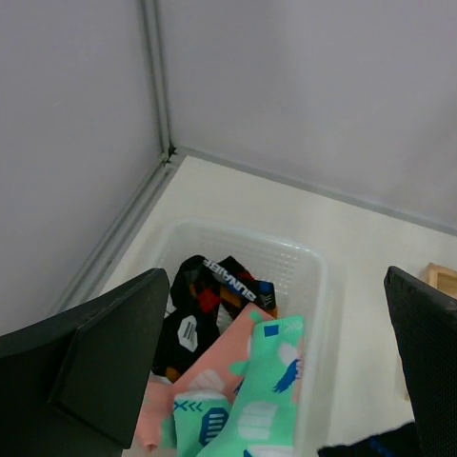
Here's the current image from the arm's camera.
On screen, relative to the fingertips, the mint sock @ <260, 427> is lower.
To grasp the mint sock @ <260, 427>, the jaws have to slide left.
